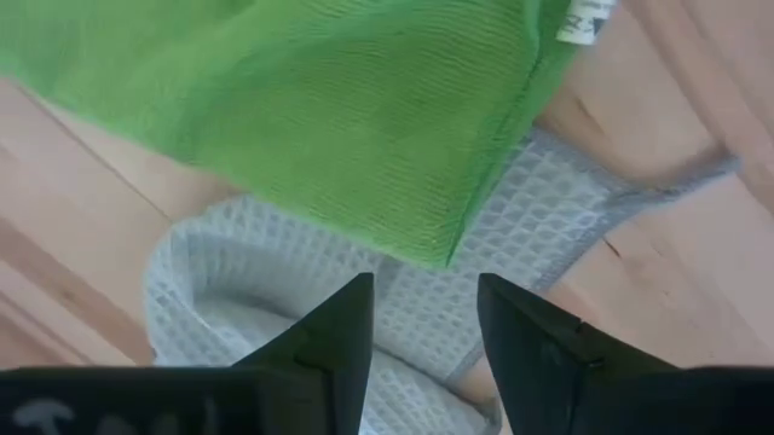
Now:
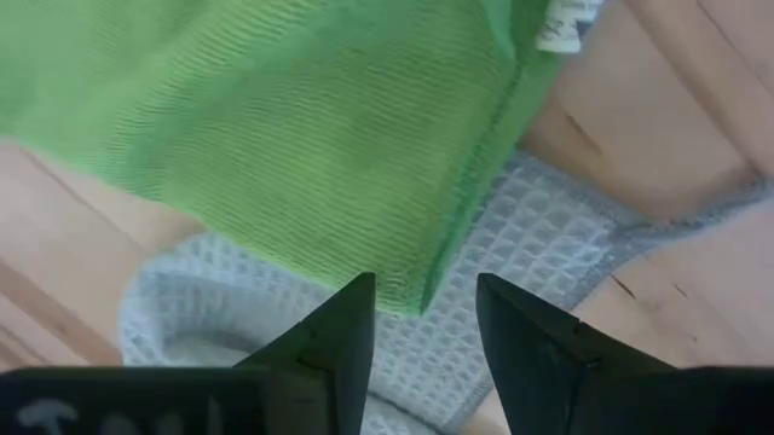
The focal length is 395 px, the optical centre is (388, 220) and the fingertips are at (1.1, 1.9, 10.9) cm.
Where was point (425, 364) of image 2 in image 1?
[434, 321]
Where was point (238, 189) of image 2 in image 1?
[280, 153]
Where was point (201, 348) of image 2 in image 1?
[228, 305]
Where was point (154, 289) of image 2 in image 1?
[185, 249]
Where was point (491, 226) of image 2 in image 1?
[505, 193]
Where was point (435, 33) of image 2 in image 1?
[471, 20]
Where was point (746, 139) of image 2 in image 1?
[717, 124]
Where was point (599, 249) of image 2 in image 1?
[595, 214]
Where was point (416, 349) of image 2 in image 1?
[427, 307]
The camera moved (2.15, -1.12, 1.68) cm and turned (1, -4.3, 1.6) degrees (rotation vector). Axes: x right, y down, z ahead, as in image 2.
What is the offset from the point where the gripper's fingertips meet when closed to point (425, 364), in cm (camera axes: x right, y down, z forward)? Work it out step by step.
Same point in image 1: (434, 321)
Lens distortion: small
With the camera's turn undone = (434, 321) rotated by (-1, 4.3, -1.6) degrees = (468, 328)
Parallax in x = 468 - 425 = 43 px
Pixels from centre = 468 - 388 = 80 px
Depth = (focal length × move right - pixels from centre × move ahead) / parallax = (395 × 2.15 - 80 × 1.68) / 43 = (849.25 - 134.4) / 43 = 714.85 / 43 = 16.6 cm
Right of the camera = (x - centre x) × depth / focal length = (425 - 388) × 16.6 / 395 = 1.6 cm
Down from the camera = (y - centre y) × depth / focal length = (364 - 220) × 16.6 / 395 = 6.1 cm
From the fingertips = (right, down, depth) - fingertips = (1.6, 6.1, 16.6) - (1.1, 1.9, 10.9) = (0.5, 4.2, 5.7) cm
Is that point where the fingertips would close? no
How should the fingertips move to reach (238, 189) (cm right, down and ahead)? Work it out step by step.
Same point in image 1: (280, 153)
Lens distortion: small
With the camera's turn undone = (280, 153) rotated by (-1, 4.3, -1.6) degrees = (310, 164)
Parallax in x = 310 - 238 = 72 px
Pixels from centre = 310 - 388 = -78 px
Depth = (focal length × move right - pixels from centre × move ahead) / parallax = (395 × 2.15 - (-78) × 1.68) / 72 = (849.25 - (-131.04)) / 72 = 980.29 / 72 = 13.6 cm
Right of the camera = (x - centre x) × depth / focal length = (238 - 388) × 13.6 / 395 = -5.2 cm
Down from the camera = (y - centre y) × depth / focal length = (189 - 220) × 13.6 / 395 = -1.1 cm
From the fingertips = (right, down, depth) - fingertips = (-5.2, -1.1, 13.6) - (1.1, 1.9, 10.9) = (-6.3, -3.0, 2.7) cm
Is that point where the fingertips would close? no
